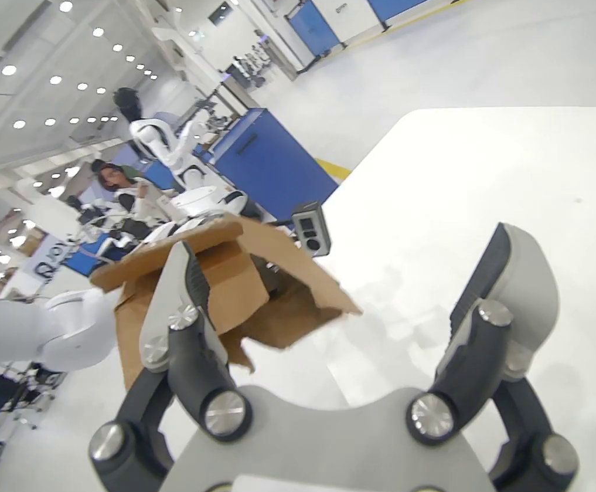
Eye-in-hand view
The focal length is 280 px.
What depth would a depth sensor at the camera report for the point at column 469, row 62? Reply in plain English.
The point at column 469, row 62 is at a depth of 6.3 feet.

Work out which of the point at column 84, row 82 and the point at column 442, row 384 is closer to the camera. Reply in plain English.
Comparing the point at column 84, row 82 and the point at column 442, row 384, the smaller distance from the camera belongs to the point at column 442, row 384.

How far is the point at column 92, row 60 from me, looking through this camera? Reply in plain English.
The z-distance from the camera to the point at column 92, row 60 is 17.3 feet.

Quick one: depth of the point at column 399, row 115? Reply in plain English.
The estimated depth of the point at column 399, row 115 from the camera is 7.1 feet.

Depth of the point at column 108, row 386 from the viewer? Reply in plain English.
In camera coordinates, the point at column 108, row 386 has a depth of 8.8 feet.

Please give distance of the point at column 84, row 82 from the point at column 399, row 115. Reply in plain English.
Between the point at column 84, row 82 and the point at column 399, row 115, the distance is 21.1 feet.

